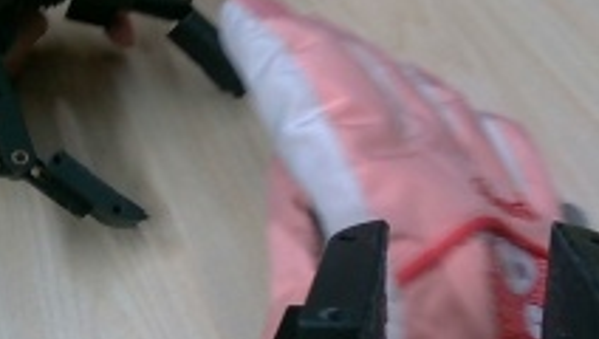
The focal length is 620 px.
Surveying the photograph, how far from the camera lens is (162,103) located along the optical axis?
0.310 metres

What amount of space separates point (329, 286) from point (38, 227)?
0.752 feet

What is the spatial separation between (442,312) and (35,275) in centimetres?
18.2

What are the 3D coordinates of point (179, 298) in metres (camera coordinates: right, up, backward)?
(-0.046, -0.050, -0.246)

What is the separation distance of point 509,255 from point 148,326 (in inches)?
5.65

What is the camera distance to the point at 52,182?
24.3 cm

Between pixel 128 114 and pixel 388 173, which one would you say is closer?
pixel 388 173

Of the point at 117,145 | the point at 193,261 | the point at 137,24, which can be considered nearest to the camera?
the point at 193,261

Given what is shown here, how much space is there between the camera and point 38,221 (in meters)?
0.281

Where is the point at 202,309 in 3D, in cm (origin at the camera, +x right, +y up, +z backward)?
(-3.6, -5.4, -24.1)

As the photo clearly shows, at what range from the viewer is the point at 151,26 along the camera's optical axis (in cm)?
34.4

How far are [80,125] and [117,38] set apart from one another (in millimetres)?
46

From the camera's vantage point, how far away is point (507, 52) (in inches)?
11.40

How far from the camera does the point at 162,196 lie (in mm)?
277

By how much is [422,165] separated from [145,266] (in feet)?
0.432

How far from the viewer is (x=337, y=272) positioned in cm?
8.5

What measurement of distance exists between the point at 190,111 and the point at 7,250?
97 mm

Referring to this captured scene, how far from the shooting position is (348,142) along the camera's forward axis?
0.181 meters

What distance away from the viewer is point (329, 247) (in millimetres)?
94

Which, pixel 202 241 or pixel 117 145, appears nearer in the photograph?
pixel 202 241

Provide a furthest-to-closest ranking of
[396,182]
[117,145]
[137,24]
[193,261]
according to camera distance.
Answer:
[137,24], [117,145], [193,261], [396,182]

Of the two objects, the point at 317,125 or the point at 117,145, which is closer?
the point at 317,125

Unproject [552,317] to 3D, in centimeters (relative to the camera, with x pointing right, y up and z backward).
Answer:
(4.0, -2.3, -9.0)
